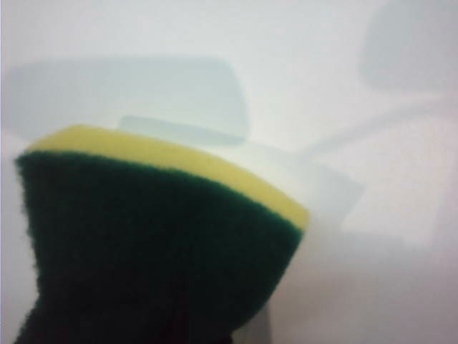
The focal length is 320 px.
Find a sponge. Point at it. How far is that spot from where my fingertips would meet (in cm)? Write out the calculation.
Where the fingertips would meet: pixel (202, 297), depth ≈ 9.6 cm
Sponge: pixel (118, 249), depth ≈ 11.2 cm
Ahead = object depth - fingertip depth = 11.2 - 9.6 = 1.6 cm
Right of the fingertips ≈ -3.1 cm
Down from the fingertips ≈ -1.0 cm
Straight-line distance = √(ahead² + right² + down²) = √(1.6² + (-3.1)² + (-1.0)²) = 3.6 cm
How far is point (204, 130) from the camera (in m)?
0.105
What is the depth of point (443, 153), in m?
0.095
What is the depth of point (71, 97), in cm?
11.2
